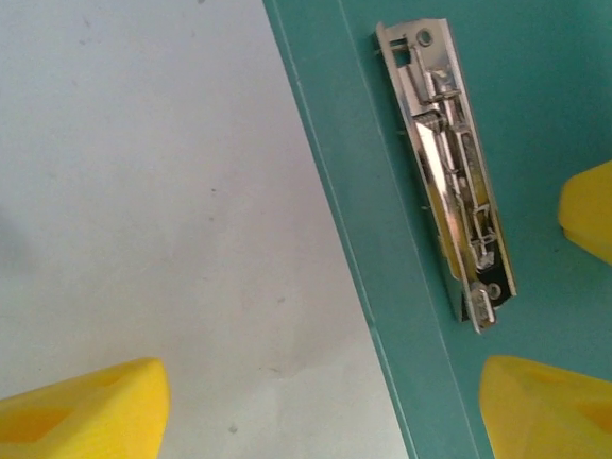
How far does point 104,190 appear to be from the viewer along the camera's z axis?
4.05 inches

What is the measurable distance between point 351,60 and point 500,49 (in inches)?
2.35

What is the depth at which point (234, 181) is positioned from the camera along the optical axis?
113 millimetres

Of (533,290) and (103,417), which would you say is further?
(533,290)

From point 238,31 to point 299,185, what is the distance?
1.77 inches

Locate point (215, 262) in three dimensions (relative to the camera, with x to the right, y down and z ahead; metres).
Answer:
(-0.024, 0.009, 0.112)

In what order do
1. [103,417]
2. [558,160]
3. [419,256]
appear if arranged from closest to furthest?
[103,417] < [419,256] < [558,160]

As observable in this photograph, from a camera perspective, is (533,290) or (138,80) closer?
(138,80)

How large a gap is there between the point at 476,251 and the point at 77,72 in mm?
125

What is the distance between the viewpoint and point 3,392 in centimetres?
9.7

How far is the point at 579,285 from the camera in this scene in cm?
15.8

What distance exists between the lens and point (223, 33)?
0.366 ft

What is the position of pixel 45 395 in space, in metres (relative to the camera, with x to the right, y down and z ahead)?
(-0.046, 0.030, 0.075)

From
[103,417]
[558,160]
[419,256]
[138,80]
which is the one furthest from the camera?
[558,160]

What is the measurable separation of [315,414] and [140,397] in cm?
5.7

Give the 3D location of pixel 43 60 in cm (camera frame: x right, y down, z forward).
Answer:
(-6.2, -4.0, 9.8)

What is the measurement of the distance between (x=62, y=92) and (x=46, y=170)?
0.062ft

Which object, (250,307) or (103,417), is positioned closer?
(103,417)

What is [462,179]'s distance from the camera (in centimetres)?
13.3

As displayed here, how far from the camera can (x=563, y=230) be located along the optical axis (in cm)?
15.2

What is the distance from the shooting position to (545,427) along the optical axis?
0.223ft

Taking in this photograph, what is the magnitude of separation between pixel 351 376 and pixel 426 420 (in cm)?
3.3

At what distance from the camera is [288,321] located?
11.9cm
